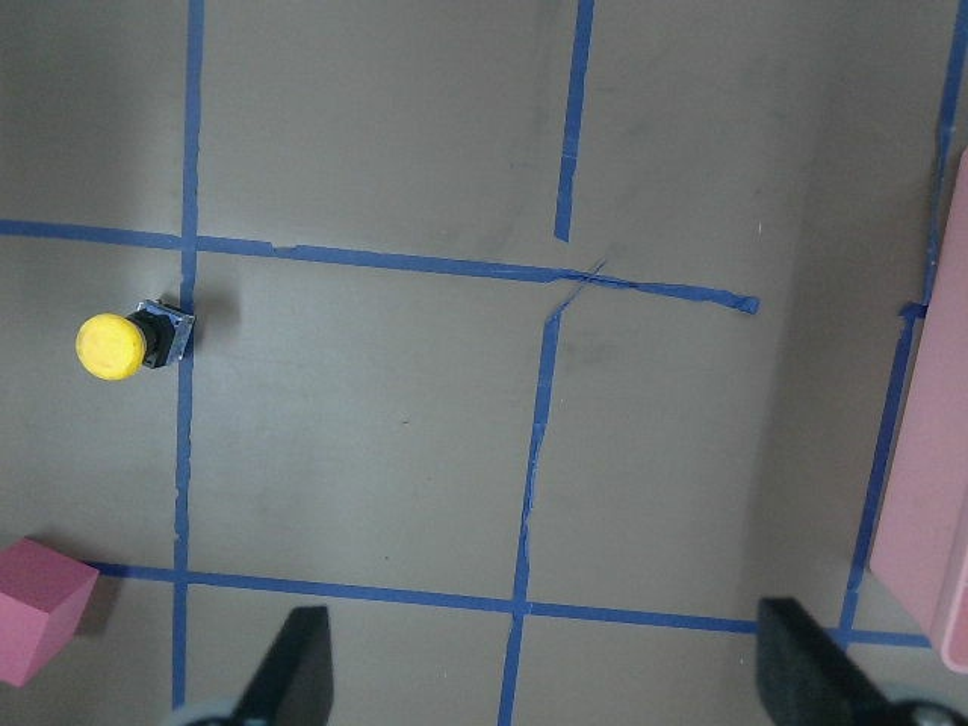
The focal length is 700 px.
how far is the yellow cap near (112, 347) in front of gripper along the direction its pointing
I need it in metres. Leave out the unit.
0.24
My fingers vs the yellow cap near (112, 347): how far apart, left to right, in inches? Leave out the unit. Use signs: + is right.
-9
